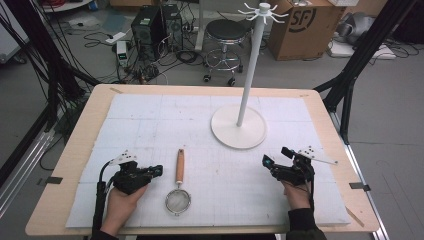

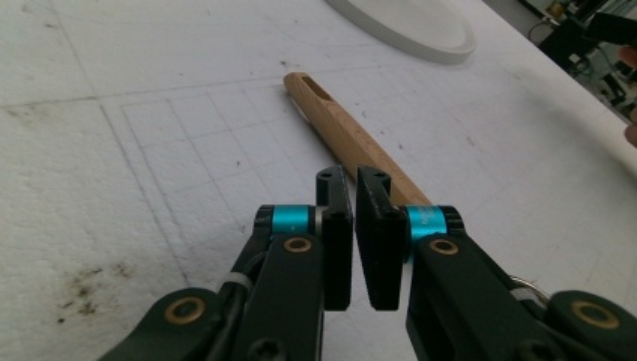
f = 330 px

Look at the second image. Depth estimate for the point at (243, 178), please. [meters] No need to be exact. 0.14
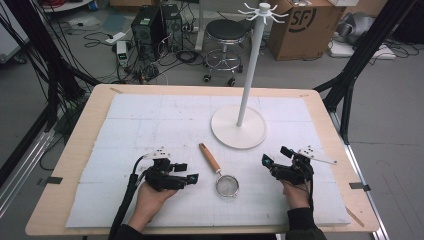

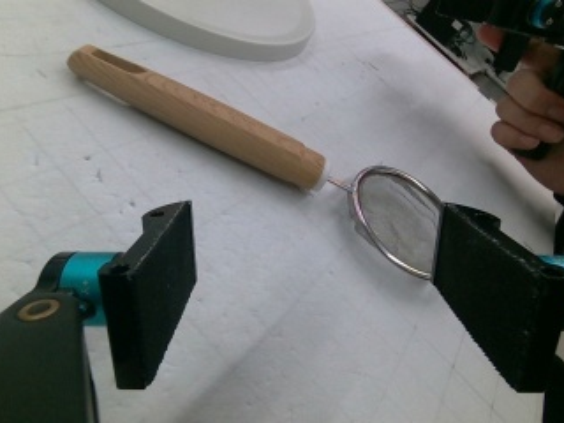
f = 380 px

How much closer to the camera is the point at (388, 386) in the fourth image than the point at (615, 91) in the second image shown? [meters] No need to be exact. 2.93
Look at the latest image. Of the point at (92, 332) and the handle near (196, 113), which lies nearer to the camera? point at (92, 332)
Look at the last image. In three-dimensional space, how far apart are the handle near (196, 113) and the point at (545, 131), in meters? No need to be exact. 0.26
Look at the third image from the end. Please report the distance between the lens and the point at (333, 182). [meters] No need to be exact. 0.09
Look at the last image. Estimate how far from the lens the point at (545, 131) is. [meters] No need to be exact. 0.28
